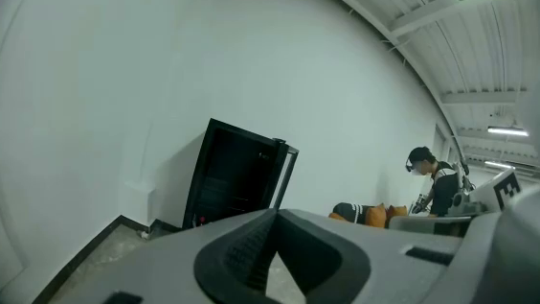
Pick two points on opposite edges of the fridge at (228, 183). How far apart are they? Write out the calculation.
Real size ≈ 41.1 cm
Opposite edges: (193, 172), (273, 197)
Size in pixels = √((273 − 193)² + (197 − 172)²) = 84 px
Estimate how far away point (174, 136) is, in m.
0.922
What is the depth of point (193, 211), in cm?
67.5
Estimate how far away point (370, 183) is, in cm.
149.9
